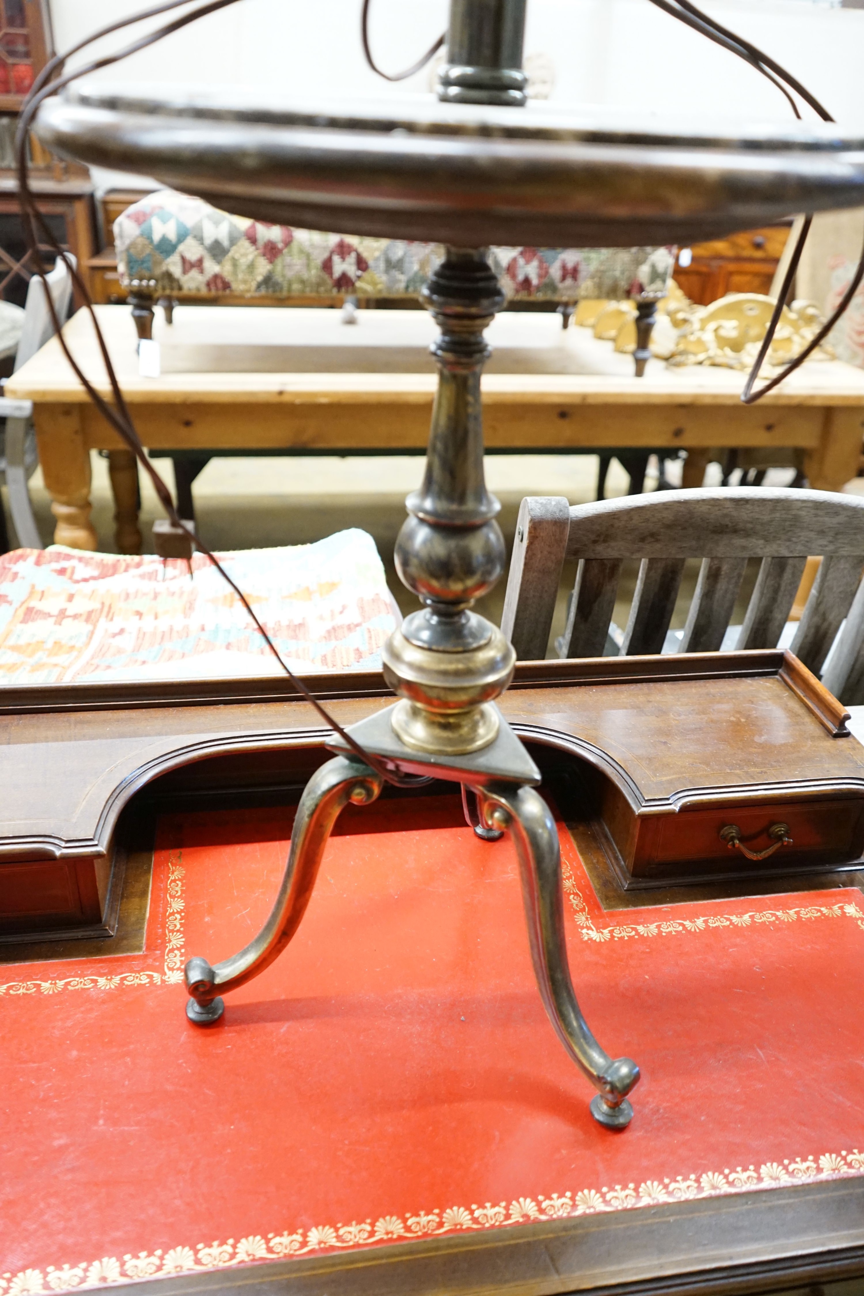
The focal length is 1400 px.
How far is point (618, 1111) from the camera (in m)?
0.986
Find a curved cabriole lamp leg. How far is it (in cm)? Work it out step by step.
Location: (553, 943)
Endpoints: (501, 783), (615, 1128)
Size in the image = sqrt((615 - 501)^2 + (1128 - 783)^2) = 363 px
Actual size: about 25.4 cm
Depth = focal length * actual size / size in the image = 1400 * 25.4 / 363 = 98.0 cm
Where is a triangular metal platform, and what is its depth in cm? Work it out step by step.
Location: (446, 767)
Endpoints: (326, 744), (539, 773)
Size in the image = sqrt((539 - 326)^2 + (773 - 744)^2) = 215 px
Actual size: about 14.7 cm
Depth = focal length * actual size / size in the image = 1400 * 14.7 / 215 = 95.7 cm
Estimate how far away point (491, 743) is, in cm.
96.9
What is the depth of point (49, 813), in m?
1.036
